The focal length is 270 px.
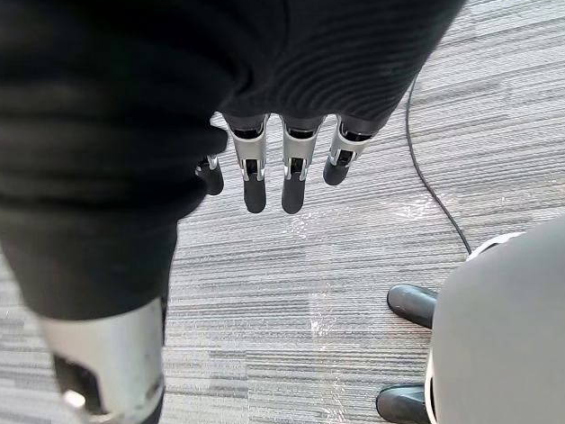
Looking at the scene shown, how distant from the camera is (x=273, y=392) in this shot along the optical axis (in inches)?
22.65

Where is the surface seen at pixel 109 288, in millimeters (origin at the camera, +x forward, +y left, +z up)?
(51, 33, -15)

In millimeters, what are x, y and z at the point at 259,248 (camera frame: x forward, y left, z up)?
(644, 55, -88)

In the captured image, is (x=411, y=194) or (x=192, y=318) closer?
(x=411, y=194)

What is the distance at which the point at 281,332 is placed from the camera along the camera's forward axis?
0.59 m

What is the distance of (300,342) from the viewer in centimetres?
57.5

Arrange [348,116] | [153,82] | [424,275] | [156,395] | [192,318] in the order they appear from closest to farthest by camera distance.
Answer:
[153,82], [156,395], [348,116], [424,275], [192,318]

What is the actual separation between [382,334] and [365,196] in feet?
0.91

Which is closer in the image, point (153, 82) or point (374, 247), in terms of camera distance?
point (153, 82)

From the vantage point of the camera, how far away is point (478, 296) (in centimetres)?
18.5

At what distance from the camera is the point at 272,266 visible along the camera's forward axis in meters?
0.63

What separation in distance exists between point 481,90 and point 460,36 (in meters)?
0.14

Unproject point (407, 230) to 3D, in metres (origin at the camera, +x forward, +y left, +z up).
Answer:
(0.551, -0.248, -0.038)

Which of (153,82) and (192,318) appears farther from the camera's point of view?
(192,318)

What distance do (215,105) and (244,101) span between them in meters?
0.02

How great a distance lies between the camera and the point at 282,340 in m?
0.59

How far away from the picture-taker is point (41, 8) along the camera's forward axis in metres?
0.03

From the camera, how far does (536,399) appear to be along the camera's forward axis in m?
0.14

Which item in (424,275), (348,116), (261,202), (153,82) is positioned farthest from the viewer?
(424,275)

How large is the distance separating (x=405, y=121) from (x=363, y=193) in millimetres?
177

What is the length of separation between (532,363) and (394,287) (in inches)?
15.63

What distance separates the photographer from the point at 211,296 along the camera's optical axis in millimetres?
665

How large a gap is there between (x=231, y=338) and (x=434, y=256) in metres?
0.47
